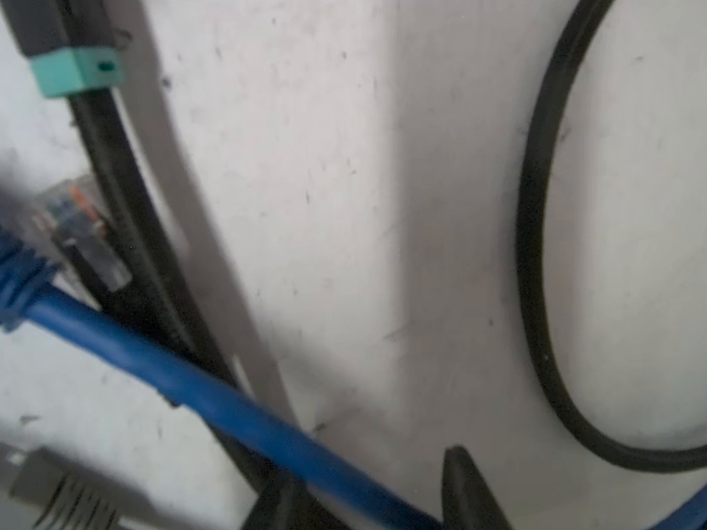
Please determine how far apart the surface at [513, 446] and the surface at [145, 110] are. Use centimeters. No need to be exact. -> That's roughly 13 centimeters.
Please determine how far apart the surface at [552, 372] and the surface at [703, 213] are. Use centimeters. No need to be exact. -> That's roughly 7 centimeters.
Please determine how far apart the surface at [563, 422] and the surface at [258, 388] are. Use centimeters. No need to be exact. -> That's roughly 9 centimeters.
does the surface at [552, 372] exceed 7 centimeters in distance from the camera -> yes
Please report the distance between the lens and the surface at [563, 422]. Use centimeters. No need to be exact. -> 14 centimeters.
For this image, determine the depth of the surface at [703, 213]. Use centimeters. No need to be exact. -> 13 centimeters from the camera.
